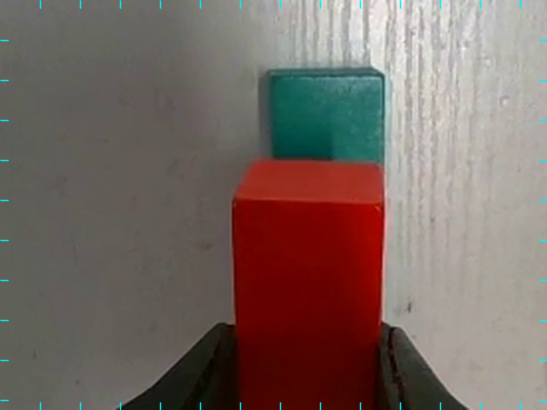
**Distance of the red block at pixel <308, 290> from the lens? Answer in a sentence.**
Along the camera's viewing axis, the red block at pixel <308, 290> is 5.1 inches out.

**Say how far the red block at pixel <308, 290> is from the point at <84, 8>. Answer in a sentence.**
The Euclidean distance from the red block at pixel <308, 290> to the point at <84, 8> measures 3.4 inches.

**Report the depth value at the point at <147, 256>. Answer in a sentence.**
In camera coordinates, the point at <147, 256> has a depth of 7.5 inches.

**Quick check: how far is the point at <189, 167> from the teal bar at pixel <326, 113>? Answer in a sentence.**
Between the point at <189, 167> and the teal bar at pixel <326, 113>, the distance is 1.4 inches.

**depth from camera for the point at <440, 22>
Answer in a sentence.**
The point at <440, 22> sits 7.1 inches from the camera.

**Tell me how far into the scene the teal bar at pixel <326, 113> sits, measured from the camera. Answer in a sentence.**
The teal bar at pixel <326, 113> sits 6.8 inches from the camera.

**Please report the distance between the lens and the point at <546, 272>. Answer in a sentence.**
The point at <546, 272> lies at roughly 7.8 inches from the camera.

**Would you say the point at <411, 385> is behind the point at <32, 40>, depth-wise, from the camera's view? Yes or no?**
No

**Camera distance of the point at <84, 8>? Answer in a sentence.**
The point at <84, 8> sits 6.9 inches from the camera.

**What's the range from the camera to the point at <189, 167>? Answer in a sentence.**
From the viewpoint of this photo, the point at <189, 167> is 7.3 inches away.

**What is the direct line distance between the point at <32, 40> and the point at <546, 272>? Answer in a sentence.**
In the real scene, the point at <32, 40> and the point at <546, 272> are separated by 5.4 inches, point to point.

